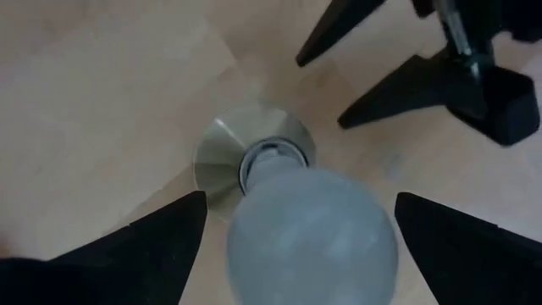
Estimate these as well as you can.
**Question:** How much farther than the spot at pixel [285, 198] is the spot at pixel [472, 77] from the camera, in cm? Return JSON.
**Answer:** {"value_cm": 5.9}

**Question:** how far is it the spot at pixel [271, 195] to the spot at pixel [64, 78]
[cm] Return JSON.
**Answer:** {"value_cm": 19.4}

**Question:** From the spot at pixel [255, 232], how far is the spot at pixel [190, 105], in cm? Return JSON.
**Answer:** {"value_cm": 15.4}

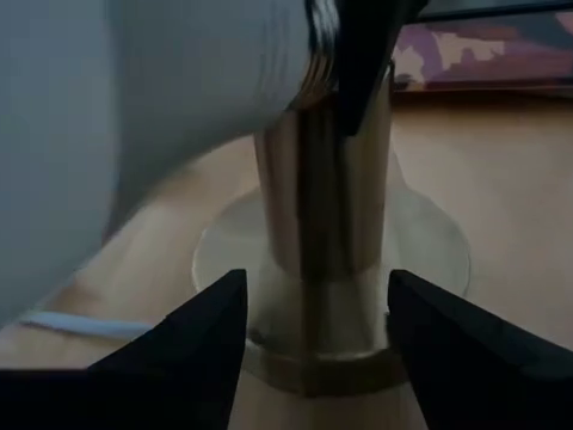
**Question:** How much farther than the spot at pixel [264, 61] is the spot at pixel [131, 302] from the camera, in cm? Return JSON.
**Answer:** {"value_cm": 8.8}

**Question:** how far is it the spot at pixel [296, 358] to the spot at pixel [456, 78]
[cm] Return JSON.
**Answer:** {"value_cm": 22.4}

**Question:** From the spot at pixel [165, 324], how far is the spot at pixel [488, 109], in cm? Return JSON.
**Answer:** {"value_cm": 26.8}

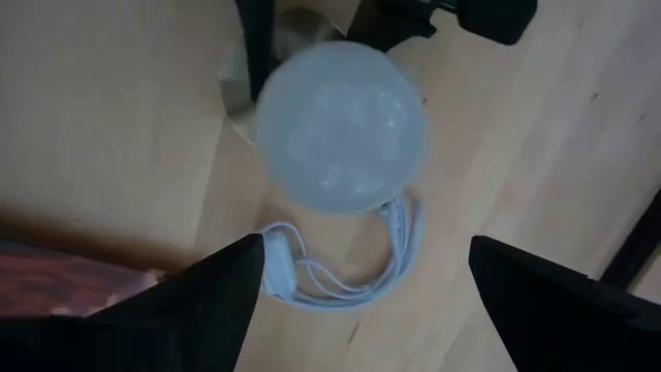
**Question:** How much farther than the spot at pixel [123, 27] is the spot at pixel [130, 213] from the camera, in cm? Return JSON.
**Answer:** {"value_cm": 4.2}

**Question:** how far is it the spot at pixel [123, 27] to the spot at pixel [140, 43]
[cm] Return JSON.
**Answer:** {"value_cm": 1.2}

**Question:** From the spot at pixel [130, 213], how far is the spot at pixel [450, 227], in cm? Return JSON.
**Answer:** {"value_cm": 27.5}

